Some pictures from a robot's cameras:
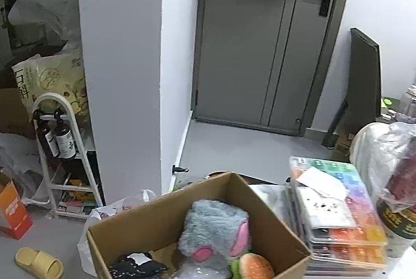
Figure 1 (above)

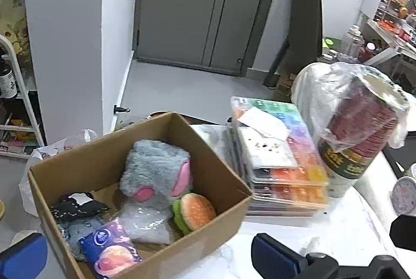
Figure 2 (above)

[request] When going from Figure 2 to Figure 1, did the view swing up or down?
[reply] up
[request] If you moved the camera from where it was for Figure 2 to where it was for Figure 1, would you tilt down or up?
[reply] up
